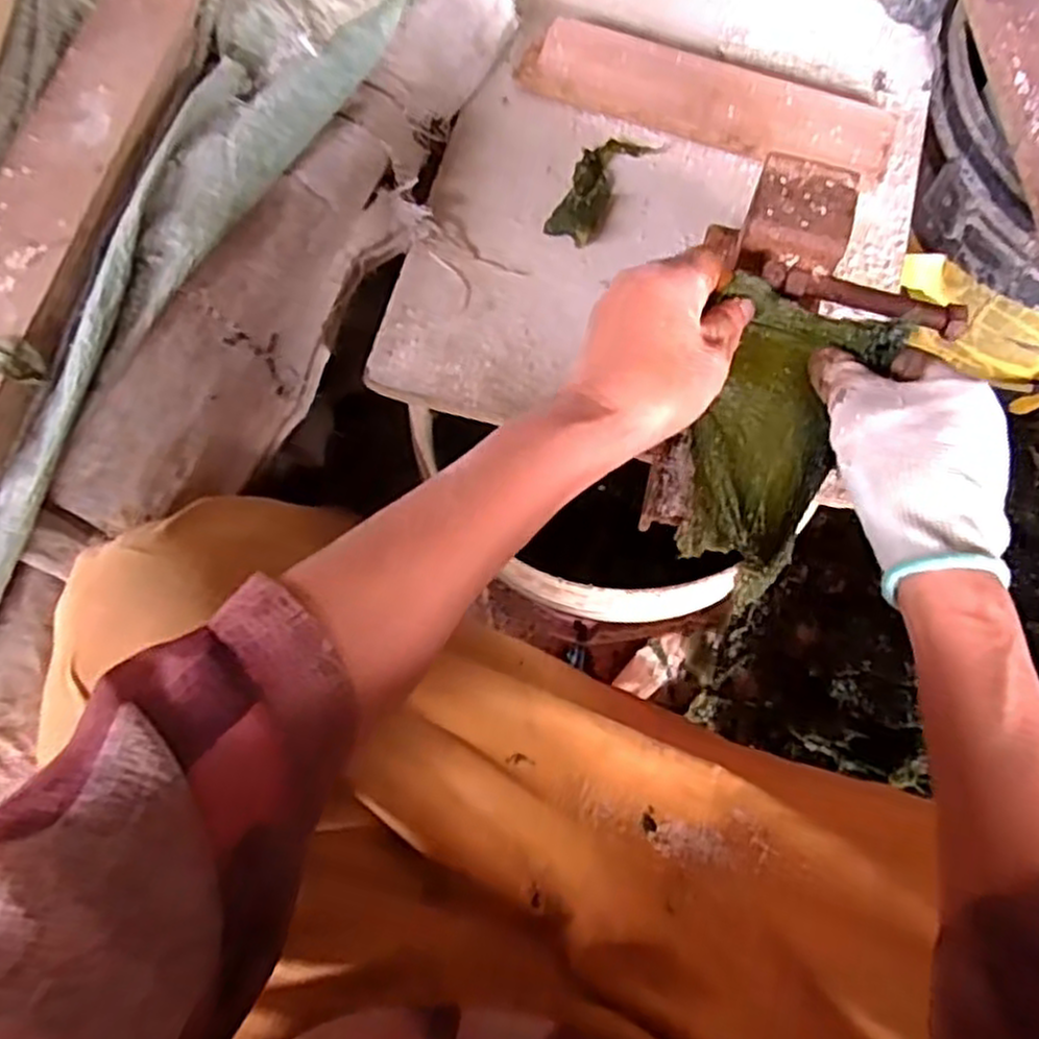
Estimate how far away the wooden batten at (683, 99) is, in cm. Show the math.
Edges: (529, 49), (888, 155)
Real size ≈ 26.8 cm
Apparent size = √((888 - 529)² + (155 - 49)²) = 374 px
Focal length ≈ 800 px
Distance from the camera = focal length × real size / apparent size = 800 × 26.8 / 374 = 57.3 cm
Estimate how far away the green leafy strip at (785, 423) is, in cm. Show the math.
Edges: (833, 318), (737, 610)
Real size ≈ 16.6 cm
Apparent size = √((833 - 737)² + (610 - 318)²) = 307 px
Distance from the camera = focal length × real size / apparent size = 800 × 16.6 / 307 = 43.3 cm
